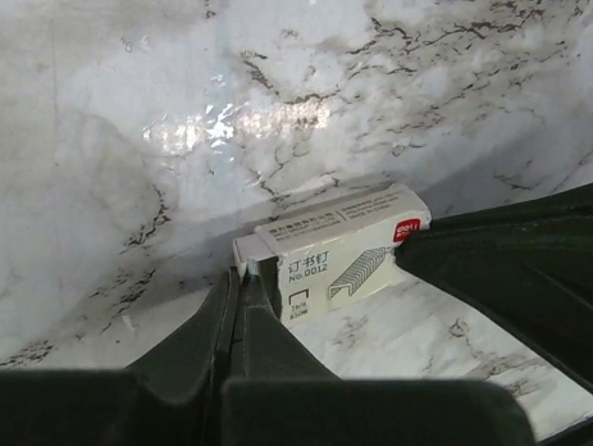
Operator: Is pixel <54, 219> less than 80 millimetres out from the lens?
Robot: nope
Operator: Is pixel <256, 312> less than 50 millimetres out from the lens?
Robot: nope
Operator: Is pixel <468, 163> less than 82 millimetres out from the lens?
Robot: nope
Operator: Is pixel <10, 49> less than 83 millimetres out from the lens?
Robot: nope
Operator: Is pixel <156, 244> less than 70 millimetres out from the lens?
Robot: nope
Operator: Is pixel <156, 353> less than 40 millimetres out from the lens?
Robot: nope
